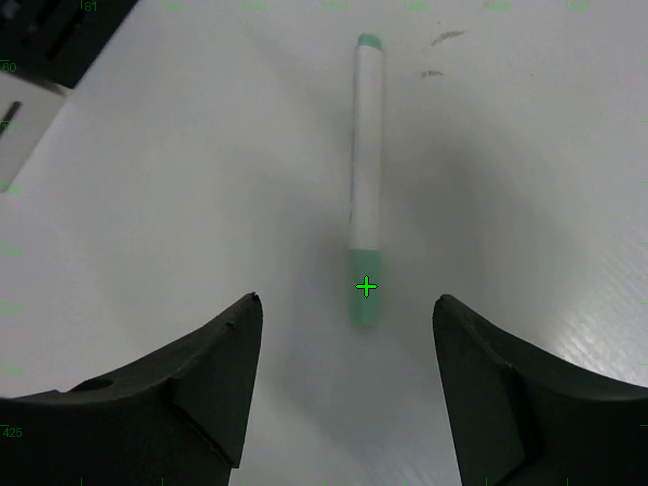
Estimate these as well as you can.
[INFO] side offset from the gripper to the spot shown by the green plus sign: Right by 0.8 cm
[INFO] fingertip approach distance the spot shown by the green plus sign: 2.2 cm
